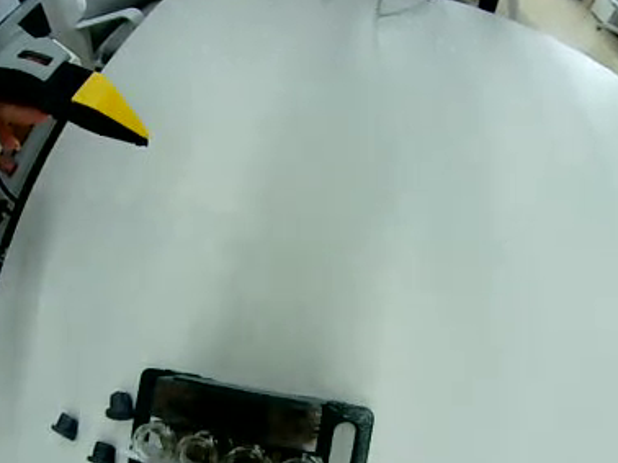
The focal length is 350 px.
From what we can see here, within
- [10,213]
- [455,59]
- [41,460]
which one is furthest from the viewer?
[10,213]

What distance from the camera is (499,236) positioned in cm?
21.8

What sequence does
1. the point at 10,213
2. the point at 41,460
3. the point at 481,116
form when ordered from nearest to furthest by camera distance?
1. the point at 41,460
2. the point at 481,116
3. the point at 10,213

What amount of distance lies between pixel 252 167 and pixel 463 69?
0.784 feet

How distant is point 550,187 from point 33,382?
432 millimetres

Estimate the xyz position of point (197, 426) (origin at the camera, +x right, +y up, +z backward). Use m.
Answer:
(-0.049, -0.084, -0.129)

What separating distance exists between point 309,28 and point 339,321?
1.008 feet

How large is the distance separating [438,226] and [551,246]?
96mm

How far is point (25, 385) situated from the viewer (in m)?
0.174

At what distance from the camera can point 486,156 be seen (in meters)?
0.249

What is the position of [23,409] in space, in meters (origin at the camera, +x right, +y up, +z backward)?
(-0.213, -0.117, -0.166)

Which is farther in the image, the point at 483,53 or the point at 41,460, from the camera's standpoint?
the point at 483,53

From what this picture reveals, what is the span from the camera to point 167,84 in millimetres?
297

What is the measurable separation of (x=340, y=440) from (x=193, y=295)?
0.401 feet

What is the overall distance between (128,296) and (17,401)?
0.132m

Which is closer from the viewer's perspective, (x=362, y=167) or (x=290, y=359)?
(x=290, y=359)

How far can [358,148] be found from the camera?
0.250 m

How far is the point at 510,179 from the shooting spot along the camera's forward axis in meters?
0.240

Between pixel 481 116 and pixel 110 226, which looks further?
pixel 481 116

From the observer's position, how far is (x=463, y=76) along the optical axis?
0.297 meters

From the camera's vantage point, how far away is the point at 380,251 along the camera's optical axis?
0.212 m

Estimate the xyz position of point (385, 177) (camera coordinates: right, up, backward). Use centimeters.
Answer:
(5.3, 3.9, -23.7)

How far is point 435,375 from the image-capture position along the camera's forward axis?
7.01 inches
